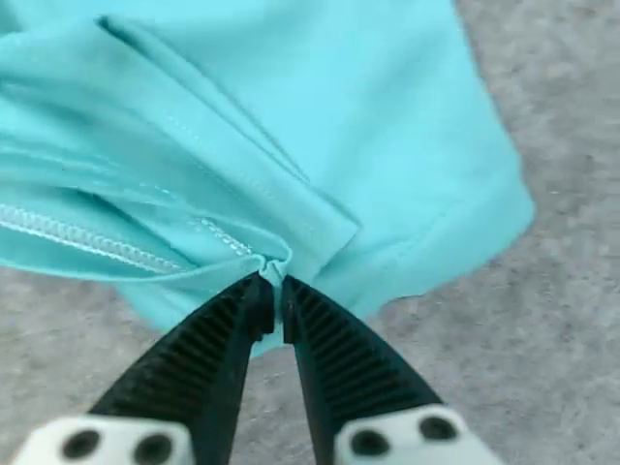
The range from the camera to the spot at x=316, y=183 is 15.1 cm.
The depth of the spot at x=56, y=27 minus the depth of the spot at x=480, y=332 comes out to -5.9 cm.
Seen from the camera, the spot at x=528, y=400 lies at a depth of 20.3 cm.
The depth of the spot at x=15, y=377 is 18.4 cm.
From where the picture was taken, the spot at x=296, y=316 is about 11.6 cm away.
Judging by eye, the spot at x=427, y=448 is 7.2 cm from the camera.
